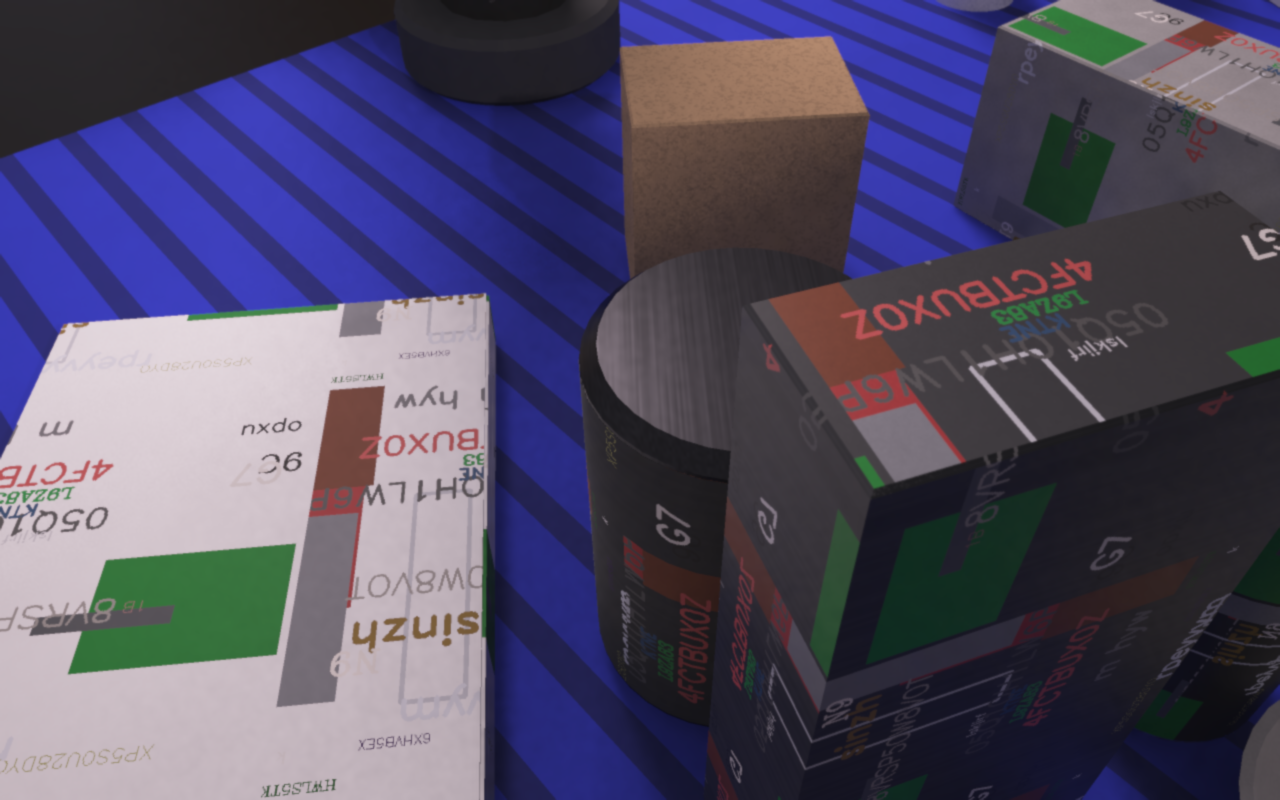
Check which of the spot at pixel (1172, 69) and the spot at pixel (345, 466) is farther from the camera. Tell me briefly.

My answer is the spot at pixel (1172, 69).

How much distance separates the camera from the spot at pixel (689, 233)? Tell me briefly.

35.8 cm from the camera.

Looking at this photo, is the spot at pixel (617, 728) farther from the camera than the box located at (739, 149)?

No

How far from the camera would you say the spot at pixel (11, 420) is? Tell me briefly.

Looks like 35.5 cm.

Depth to the spot at pixel (1151, 616), please. Tell me briefly.

That's 17.1 cm.

Compute the depth of the spot at pixel (1258, 771) in camera coordinates. Tell me briefly.

The spot at pixel (1258, 771) sits about 23.9 cm away.

